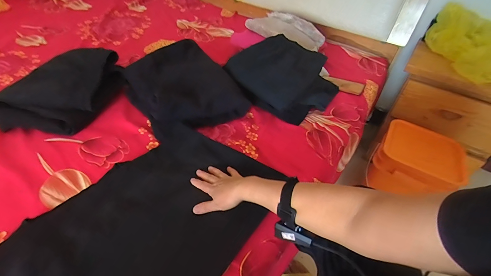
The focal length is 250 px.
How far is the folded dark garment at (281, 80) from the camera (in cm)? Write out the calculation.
Opposite edges: (264, 39), (322, 111)
Physical size ~ 30.5 cm
Apparent size = sqrt((322 - 264)**2 + (111 - 39)**2) = 92 px
Depth = focal length * physical size / apparent size = 250 * 30.5 / 92 = 82.9 cm
